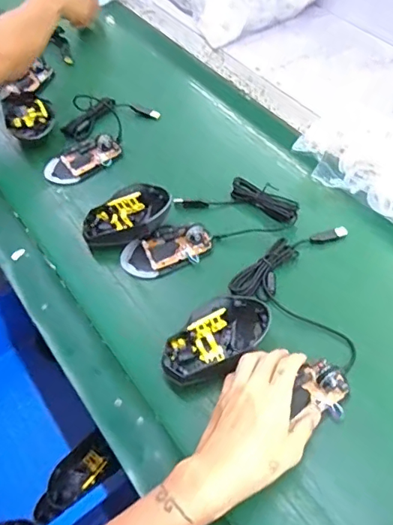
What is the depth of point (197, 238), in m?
0.610
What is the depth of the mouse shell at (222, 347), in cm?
51.1
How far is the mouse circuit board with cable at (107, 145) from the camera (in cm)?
72.5
